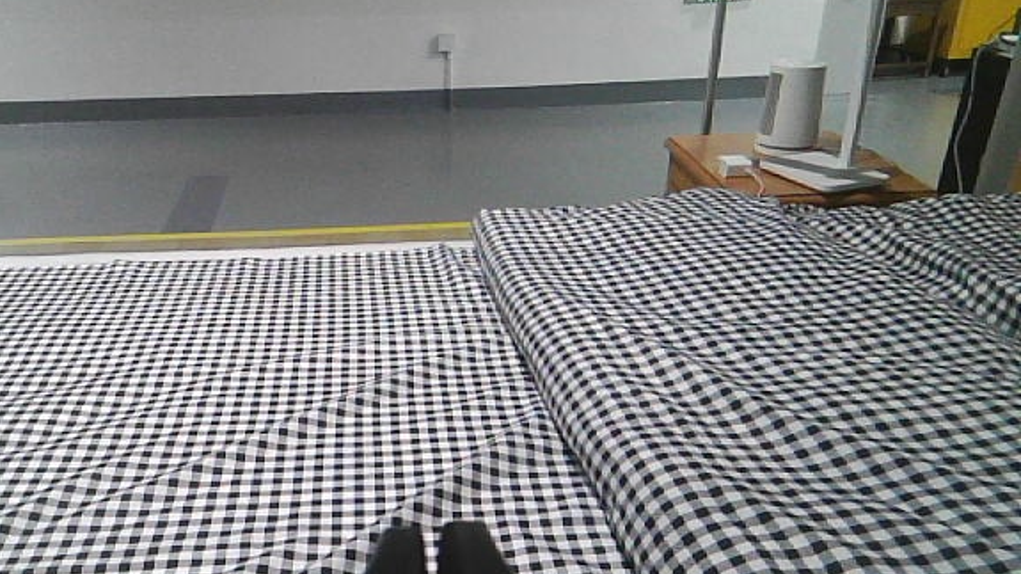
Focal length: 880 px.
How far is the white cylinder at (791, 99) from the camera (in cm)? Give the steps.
Actual size: about 17.6 cm
Edges: (786, 147), (796, 63)
Size in pixels = sqrt((796 - 786)^2 + (147 - 63)^2) = 85 px
Depth = focal length * actual size / size in pixels = 880 * 17.6 / 85 = 182.2 cm
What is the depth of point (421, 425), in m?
0.989
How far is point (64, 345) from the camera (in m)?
1.196
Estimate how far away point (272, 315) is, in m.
1.271
